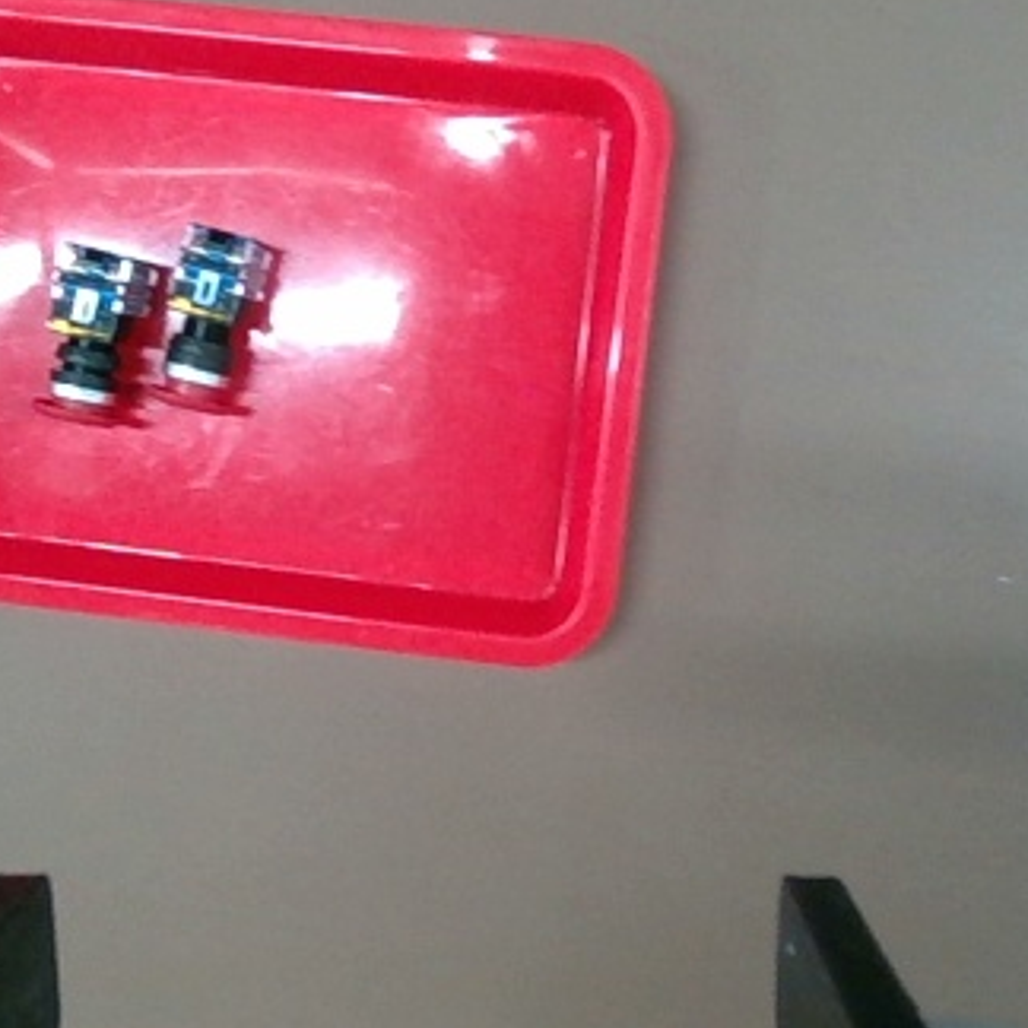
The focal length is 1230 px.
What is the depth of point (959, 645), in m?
0.555
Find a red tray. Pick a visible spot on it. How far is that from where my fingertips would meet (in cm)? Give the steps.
Where the fingertips would meet: pixel (418, 951), depth ≈ 16.4 cm
Red tray: pixel (410, 487), depth ≈ 55.8 cm
Forward = object depth − fingertip depth = 55.8 − 16.4 = 39.4 cm
Right of the fingertips ≈ -2.8 cm
Down from the fingertips ≈ -6.2 cm
Straight-line distance = √(forward² + right² + down²) = √(39.4² + (-2.8)² + (-6.2)²) = 40.0 cm
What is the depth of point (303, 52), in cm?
51.8
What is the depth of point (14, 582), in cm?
54.4
